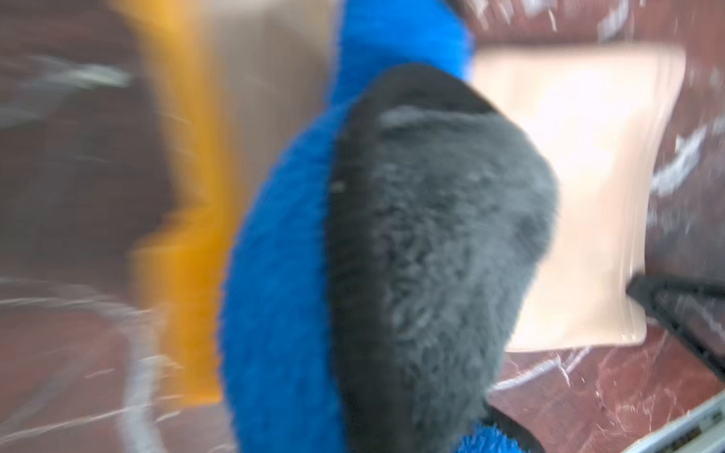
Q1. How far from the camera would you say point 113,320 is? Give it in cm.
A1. Point 113,320 sits about 16.0 cm away.

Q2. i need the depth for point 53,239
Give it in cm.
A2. It's 15.1 cm away.

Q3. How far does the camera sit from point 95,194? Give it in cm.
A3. Around 15.2 cm.

